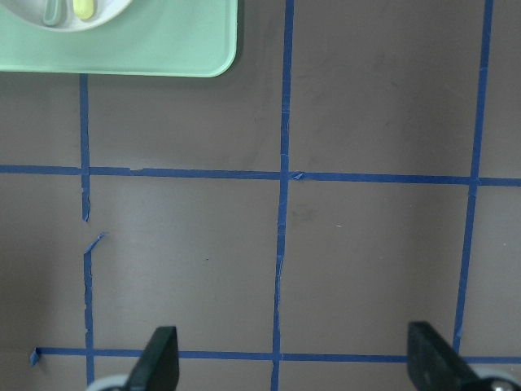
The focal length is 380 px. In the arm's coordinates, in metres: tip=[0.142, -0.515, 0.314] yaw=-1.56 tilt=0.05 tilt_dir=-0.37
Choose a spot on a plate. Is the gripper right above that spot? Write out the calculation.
Plate: pixel (71, 20)
Going straight down, the gripper lands at: (269, 227)
Gap right in the picture ≈ -0.224 m
Gap up in the picture ≈ 0.250 m
Picture right, in the arm's axes = (cos(yaw), sin(yaw)) = (cos(-1.56), sin(-1.56)) = (0.011, -1.000)
Picture up, in the arm's axes = (-sin(yaw), cos(yaw)) = (1.000, 0.011)
Move = gap right × picture right + gap up × picture up = -0.224 × (0.011, -1.000) + 0.250 × (1.000, 0.011) = (0.248, 0.227) m
Goal = tip + move = (0.142, -0.515) + (0.248, 0.227) = (0.390, -0.288) m
Length of the move = √(0.248² + 0.227²) = 0.336 m
Lined up (within 0.02 m)? 0.336 ≥ 0.02, so no
